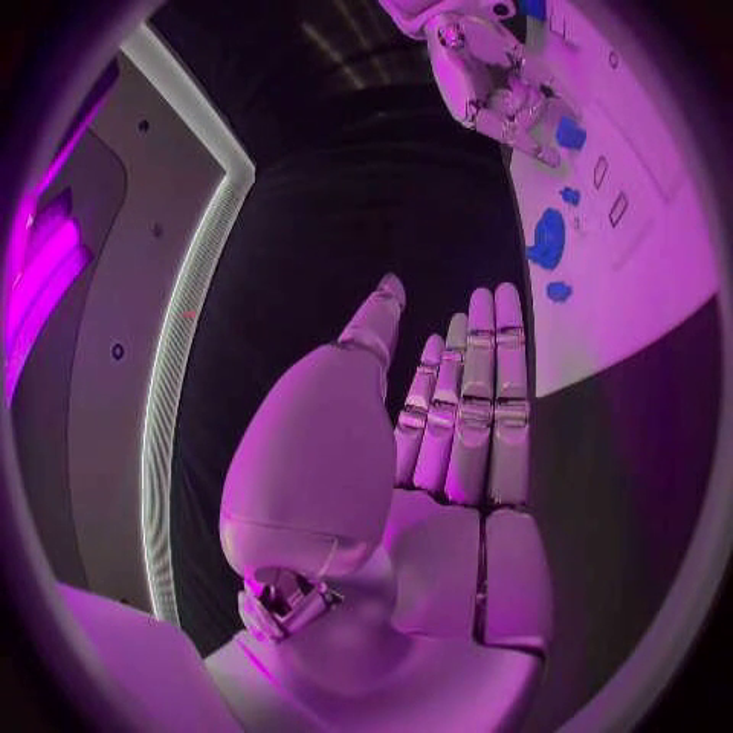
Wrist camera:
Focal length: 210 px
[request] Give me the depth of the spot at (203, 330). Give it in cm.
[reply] 102.8 centimetres
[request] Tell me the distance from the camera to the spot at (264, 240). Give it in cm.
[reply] 98.6 centimetres
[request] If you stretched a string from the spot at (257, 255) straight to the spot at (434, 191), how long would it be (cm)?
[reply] 91.8 centimetres
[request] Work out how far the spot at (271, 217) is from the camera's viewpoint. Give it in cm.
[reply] 102.4 centimetres
